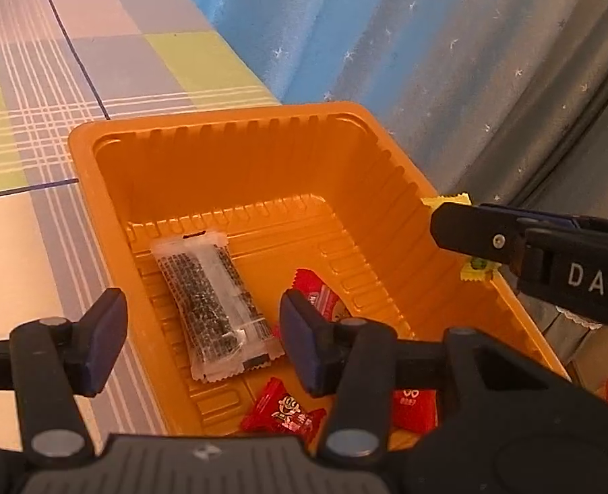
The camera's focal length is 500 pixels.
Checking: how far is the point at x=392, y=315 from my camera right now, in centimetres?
33.2
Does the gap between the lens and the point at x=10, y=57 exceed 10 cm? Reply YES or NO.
YES
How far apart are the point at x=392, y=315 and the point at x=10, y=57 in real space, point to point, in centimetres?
35.6
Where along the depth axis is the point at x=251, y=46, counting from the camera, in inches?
31.1
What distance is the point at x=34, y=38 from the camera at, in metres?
0.366
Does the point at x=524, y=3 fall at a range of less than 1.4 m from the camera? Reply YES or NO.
YES
